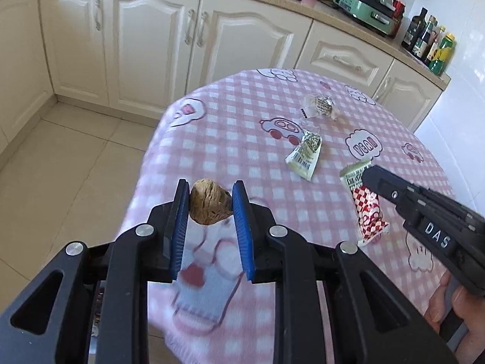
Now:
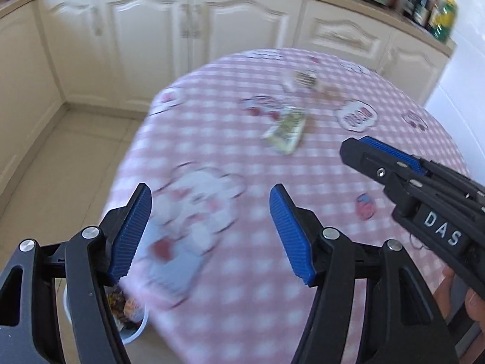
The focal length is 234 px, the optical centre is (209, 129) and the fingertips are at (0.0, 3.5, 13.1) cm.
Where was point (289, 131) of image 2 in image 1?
[309, 156]
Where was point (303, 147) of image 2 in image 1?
[320, 173]
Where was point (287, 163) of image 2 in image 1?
[306, 189]
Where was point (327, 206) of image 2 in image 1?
[342, 231]
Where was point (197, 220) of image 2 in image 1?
[229, 244]
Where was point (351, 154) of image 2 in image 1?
[370, 180]
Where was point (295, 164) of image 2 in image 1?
[314, 190]
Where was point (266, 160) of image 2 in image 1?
[286, 185]
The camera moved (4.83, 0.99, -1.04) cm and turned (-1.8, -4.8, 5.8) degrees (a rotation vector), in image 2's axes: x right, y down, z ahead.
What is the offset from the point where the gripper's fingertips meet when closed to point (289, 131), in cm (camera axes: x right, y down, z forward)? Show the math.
Same point in image 1: (309, 156)
Lens distortion: small
Without the rotation = (309, 156) rotated by (1.8, 4.8, -5.8) degrees = (335, 138)
Disparity in x = 335 - 289 = 46 px
Pixels from centre = 335 - 209 = 126 px
Depth = (focal length * move right - pixels from centre * move ahead) / disparity = (234 * 4.83 - 126 * (-1.04)) / 46 = (1130.22 - (-131.04)) / 46 = 1261.26 / 46 = 27.4 cm
Right of the camera ~ 9.7 cm
Down from the camera ~ 0.3 cm
From the fingertips = (right, down, depth) - fingertips = (9.7, 0.3, 27.4) - (0.0, 3.5, 13.1) = (9.7, -3.2, 14.3) cm
Between the fingers? no
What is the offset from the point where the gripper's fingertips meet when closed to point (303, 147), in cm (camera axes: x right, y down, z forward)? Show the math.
Same point in image 1: (320, 173)
Lens distortion: too large to triangulate
Depth ~ 25.0 cm
Right of the camera ~ 10.6 cm
Down from the camera ~ 2.1 cm
From the fingertips = (right, down, depth) - fingertips = (10.6, 2.1, 25.0) - (0.0, 3.5, 13.1) = (10.6, -1.4, 11.9) cm
Between the fingers? no
